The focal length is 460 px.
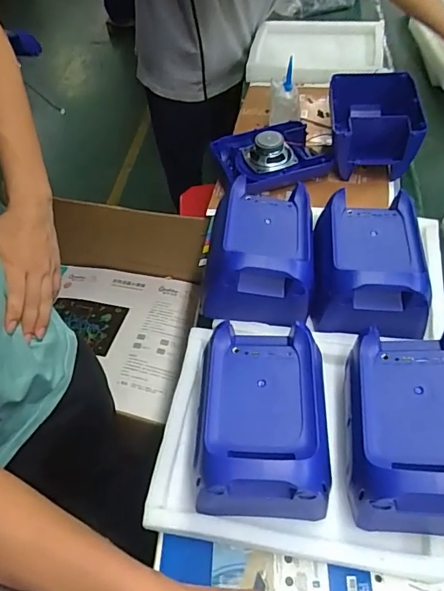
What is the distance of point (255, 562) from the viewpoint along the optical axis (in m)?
0.560

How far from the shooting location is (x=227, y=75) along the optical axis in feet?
4.494

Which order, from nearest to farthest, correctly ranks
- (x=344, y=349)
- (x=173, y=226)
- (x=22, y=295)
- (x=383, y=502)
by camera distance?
(x=383, y=502) < (x=22, y=295) < (x=344, y=349) < (x=173, y=226)

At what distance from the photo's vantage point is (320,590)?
1.770 feet

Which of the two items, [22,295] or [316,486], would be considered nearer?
[316,486]

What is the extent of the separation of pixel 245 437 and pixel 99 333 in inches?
26.42

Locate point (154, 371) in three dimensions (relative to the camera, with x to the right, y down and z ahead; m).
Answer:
(-0.152, 0.172, 1.044)

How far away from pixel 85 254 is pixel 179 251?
285mm

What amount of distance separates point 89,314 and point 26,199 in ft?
1.895

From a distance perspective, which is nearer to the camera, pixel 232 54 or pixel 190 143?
pixel 232 54

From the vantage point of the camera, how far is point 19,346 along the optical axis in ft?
1.906

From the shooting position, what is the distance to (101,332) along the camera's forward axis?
1.122 metres

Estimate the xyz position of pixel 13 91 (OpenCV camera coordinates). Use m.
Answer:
(-0.271, -0.265, 0.604)

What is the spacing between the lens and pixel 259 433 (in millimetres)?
536

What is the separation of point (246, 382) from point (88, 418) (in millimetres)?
349

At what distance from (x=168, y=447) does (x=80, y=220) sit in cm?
67.6

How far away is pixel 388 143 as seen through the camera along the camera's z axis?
918 millimetres

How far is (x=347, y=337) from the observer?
0.697 metres

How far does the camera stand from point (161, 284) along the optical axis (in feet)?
3.935

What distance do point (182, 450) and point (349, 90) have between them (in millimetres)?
827

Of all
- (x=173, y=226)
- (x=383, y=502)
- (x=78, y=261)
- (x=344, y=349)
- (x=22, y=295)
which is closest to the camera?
(x=383, y=502)

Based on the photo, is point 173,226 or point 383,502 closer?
point 383,502

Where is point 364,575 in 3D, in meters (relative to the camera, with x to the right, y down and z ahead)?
(0.168, 0.330, 0.546)
